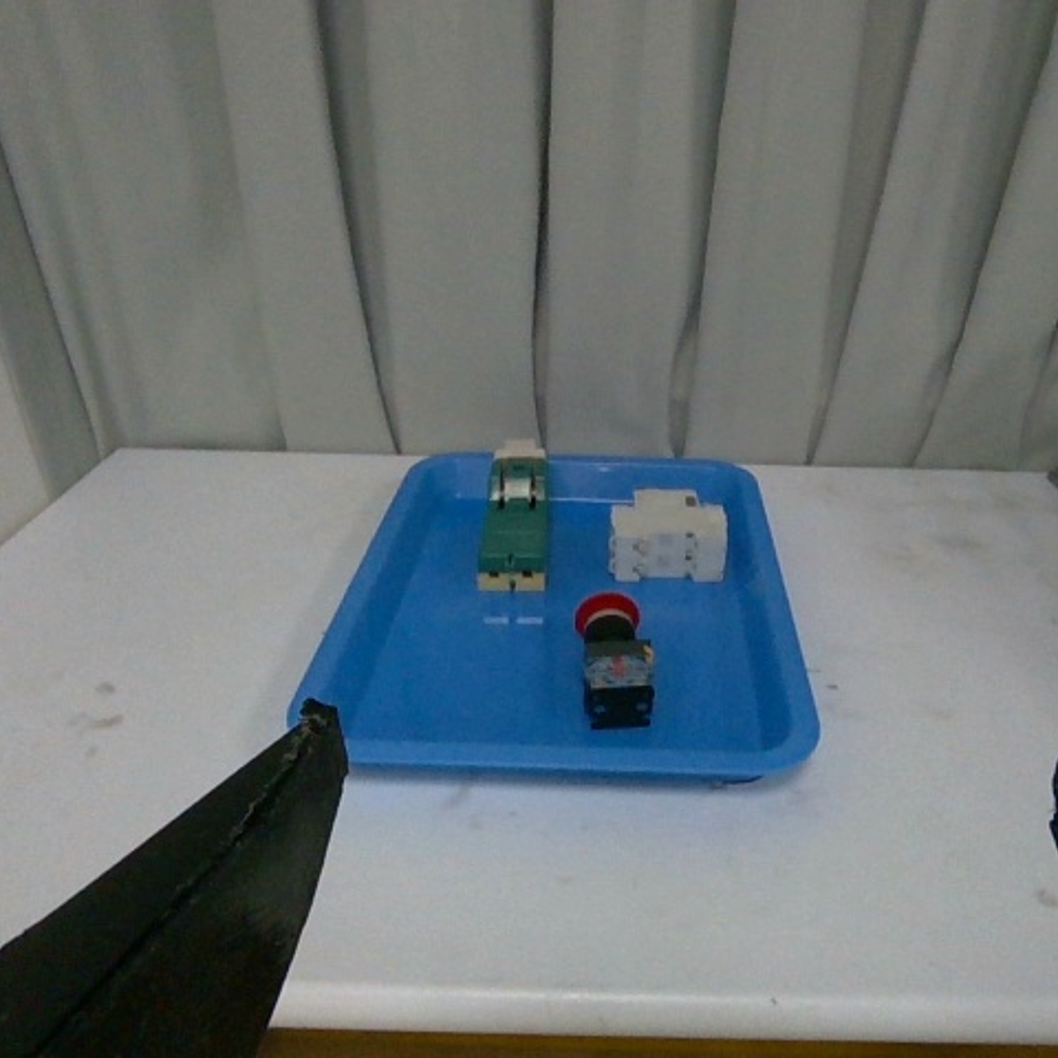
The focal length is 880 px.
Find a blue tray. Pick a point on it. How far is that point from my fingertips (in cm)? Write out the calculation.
Where the fingertips would meet: pixel (682, 727), depth ≈ 10.2 cm
Blue tray: pixel (446, 673), depth ≈ 50.6 cm
Ahead = object depth - fingertip depth = 50.6 - 10.2 = 40.4 cm
Right of the fingertips ≈ -10.0 cm
Down from the fingertips ≈ 5.4 cm
Distance = √(ahead² + right² + down²) = √(40.4² + (-10.0)² + 5.4²) = 42.0 cm
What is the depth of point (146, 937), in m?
0.066
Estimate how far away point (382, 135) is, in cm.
59.3
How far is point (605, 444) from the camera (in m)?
0.730
